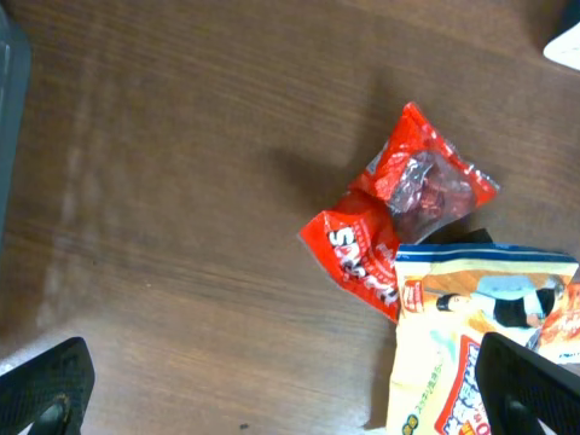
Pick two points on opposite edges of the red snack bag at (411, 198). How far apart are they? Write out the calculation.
Actual span ≈ 14.0 cm
Edge pixels: (339, 285), (454, 149)
Span in the image = sqrt((454 - 339)^2 + (285 - 149)^2) = 178 px
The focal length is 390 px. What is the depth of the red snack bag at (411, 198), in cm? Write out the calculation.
Distance = focal length * actual span / span in the image = 390 * 14.0 / 178 = 30.7 cm
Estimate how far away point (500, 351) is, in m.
0.09
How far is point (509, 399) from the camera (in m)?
0.08
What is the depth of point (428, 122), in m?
0.30
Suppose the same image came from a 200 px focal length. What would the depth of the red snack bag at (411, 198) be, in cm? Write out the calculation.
Distance = focal length * actual span / span in the image = 200 * 14.0 / 178 = 15.7 cm
